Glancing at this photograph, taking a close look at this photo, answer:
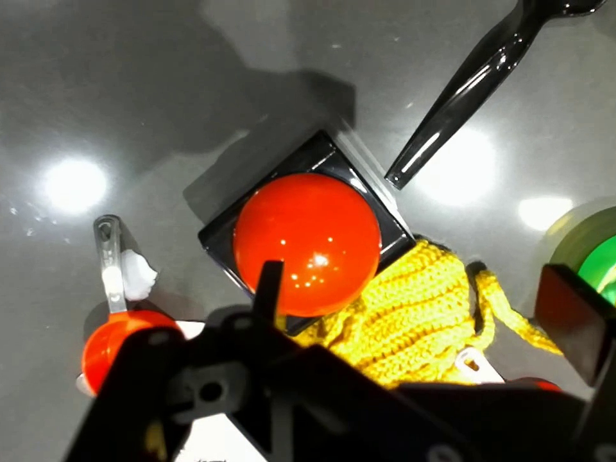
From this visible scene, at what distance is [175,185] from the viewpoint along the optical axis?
371mm

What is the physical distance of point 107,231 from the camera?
38.2 centimetres

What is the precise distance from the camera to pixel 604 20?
319mm

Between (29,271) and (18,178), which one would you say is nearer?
(18,178)

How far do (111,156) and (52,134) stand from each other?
45 mm

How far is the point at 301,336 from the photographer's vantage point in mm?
345

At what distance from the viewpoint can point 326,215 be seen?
0.866ft

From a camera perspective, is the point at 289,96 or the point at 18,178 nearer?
the point at 289,96

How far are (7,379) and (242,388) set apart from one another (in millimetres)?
419

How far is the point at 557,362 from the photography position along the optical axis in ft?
1.317

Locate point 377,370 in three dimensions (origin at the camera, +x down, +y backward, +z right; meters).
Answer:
(0.104, -0.349, 0.052)

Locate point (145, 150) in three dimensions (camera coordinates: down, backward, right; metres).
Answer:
(-0.061, -0.364, -0.123)

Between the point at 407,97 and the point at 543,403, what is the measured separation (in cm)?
28.5

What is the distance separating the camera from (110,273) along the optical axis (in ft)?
1.228

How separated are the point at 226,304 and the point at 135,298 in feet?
0.244

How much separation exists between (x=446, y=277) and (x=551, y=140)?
0.421ft

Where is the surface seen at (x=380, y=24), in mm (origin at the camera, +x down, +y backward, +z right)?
(-144, -328, 51)

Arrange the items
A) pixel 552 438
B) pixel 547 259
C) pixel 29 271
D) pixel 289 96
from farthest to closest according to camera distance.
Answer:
pixel 29 271 → pixel 547 259 → pixel 289 96 → pixel 552 438

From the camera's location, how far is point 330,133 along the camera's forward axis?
1.154 feet

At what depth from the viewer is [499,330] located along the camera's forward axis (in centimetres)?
39.3

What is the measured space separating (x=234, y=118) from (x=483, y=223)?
0.209 metres

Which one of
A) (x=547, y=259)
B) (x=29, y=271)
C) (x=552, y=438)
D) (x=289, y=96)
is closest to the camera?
(x=552, y=438)

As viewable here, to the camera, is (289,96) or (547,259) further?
(547,259)
